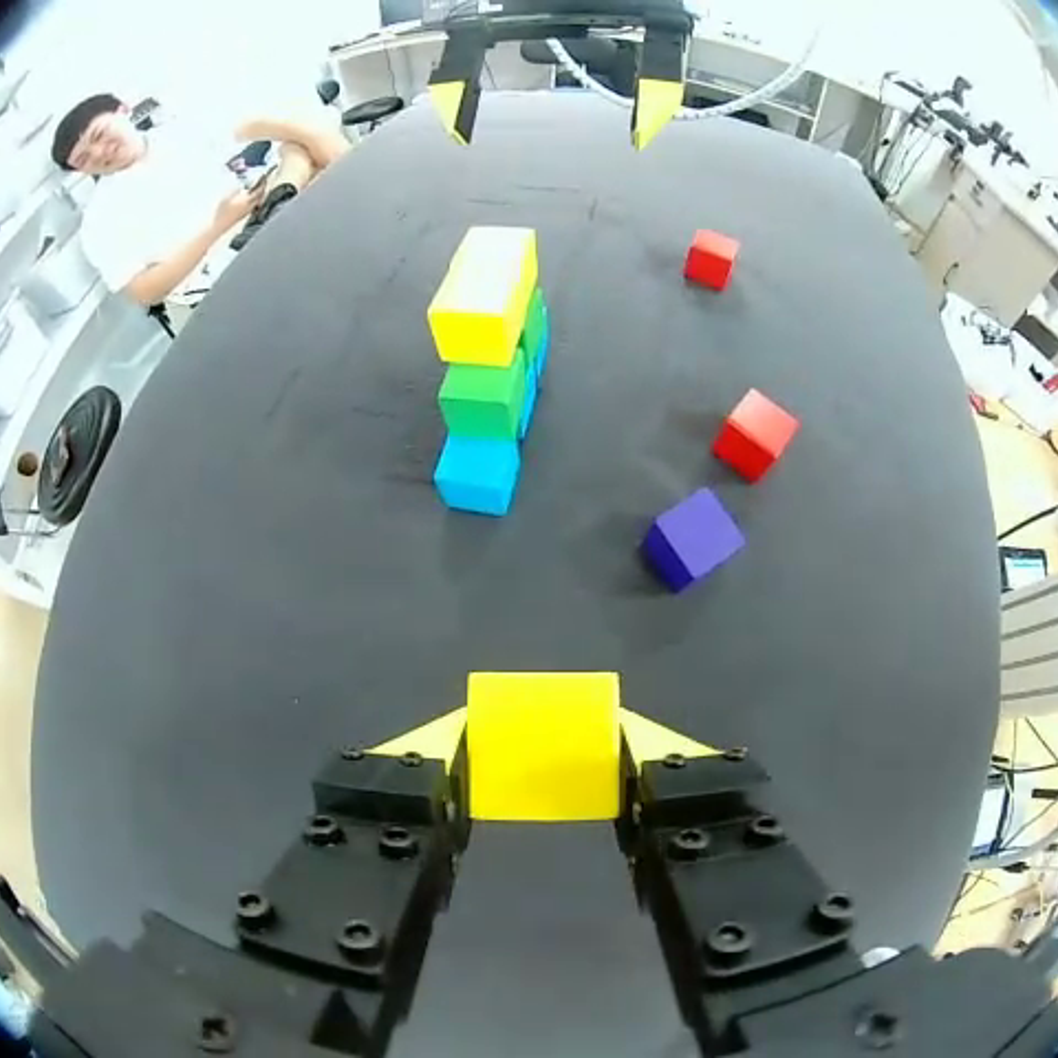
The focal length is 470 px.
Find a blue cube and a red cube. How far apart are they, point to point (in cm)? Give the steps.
Blue cube: pixel (479, 468), depth ≈ 19.8 cm
Red cube: pixel (752, 439), depth ≈ 20.2 cm
Difference across the image ≈ 12.9 cm
Depth difference = 20.2 - 19.8 = 0.4 cm
Total distance = √(difference across the image² + depth difference²) = √(12.9² + 0.4²) = 12.9 cm
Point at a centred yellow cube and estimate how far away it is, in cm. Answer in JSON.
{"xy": [543, 728], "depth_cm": 9.8}
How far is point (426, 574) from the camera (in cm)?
21.5
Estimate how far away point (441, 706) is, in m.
0.194
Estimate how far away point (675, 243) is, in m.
0.294
